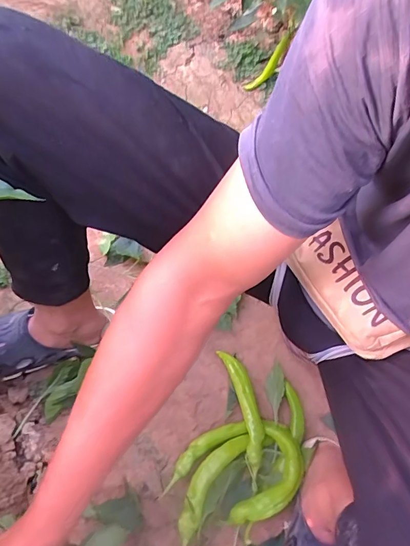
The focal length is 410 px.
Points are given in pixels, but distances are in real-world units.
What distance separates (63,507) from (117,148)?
324 mm

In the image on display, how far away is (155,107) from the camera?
39.9cm

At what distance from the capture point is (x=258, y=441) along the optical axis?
2.189 feet

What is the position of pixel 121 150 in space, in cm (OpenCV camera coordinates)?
(-8.0, -11.7, 39.0)

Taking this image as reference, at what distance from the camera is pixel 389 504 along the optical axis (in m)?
0.35

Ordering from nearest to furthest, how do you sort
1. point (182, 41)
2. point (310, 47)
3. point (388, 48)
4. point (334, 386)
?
point (388, 48) → point (310, 47) → point (334, 386) → point (182, 41)

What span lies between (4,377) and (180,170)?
0.52 m

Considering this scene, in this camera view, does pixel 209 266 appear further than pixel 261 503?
No

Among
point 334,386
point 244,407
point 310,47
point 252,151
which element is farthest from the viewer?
point 244,407

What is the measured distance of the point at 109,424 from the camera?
0.36 metres

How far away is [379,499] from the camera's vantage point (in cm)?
35.8

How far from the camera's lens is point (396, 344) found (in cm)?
42.1

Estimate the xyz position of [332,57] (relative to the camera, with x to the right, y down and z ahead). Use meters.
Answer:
(0.068, -0.116, 0.219)

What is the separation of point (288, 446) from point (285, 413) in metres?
0.06

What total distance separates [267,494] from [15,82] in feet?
2.06

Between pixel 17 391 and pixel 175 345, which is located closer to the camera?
pixel 175 345

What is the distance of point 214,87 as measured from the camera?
1.06m

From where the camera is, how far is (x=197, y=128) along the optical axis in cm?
42.5

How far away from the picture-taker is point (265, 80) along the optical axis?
102.9 cm

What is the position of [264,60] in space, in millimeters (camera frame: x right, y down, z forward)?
(153, -551, 1055)

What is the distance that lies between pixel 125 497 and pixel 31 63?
0.61 meters

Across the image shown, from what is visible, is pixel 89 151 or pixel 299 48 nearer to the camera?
pixel 299 48

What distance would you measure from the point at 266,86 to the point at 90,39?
20.69 inches
